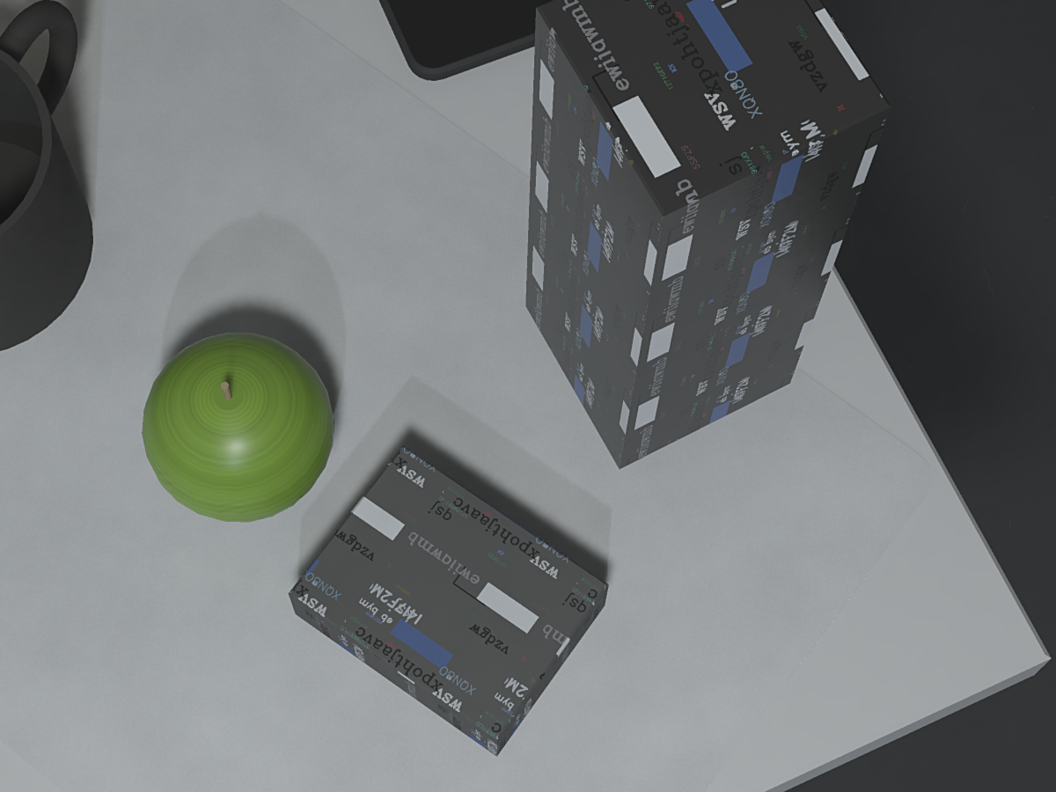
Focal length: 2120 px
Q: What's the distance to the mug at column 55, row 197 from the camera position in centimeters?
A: 71.9
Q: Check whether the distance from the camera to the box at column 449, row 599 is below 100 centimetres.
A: Yes.
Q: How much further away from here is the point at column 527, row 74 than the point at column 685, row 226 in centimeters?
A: 23.7
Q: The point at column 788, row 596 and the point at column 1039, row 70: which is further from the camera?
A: point at column 1039, row 70
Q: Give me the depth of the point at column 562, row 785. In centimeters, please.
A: 71.2
